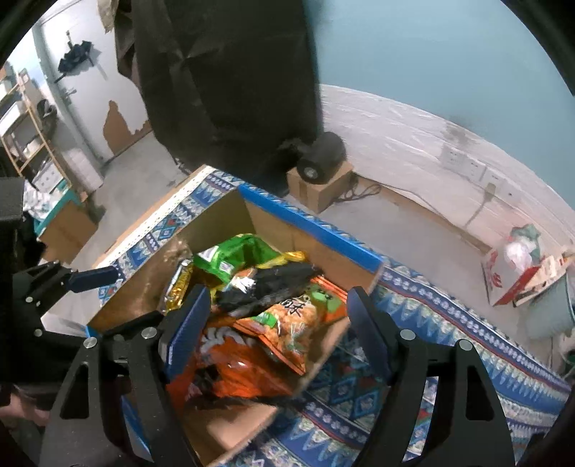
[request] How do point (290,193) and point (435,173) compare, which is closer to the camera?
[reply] point (435,173)
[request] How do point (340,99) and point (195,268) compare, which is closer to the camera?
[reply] point (195,268)
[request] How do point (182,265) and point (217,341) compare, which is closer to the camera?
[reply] point (217,341)
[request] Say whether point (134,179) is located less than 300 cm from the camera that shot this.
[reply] yes
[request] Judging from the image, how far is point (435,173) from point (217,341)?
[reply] roughly 81.7 cm
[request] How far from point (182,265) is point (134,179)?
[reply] roughly 149.8 cm
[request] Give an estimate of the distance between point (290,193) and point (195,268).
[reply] roughly 71.2 cm
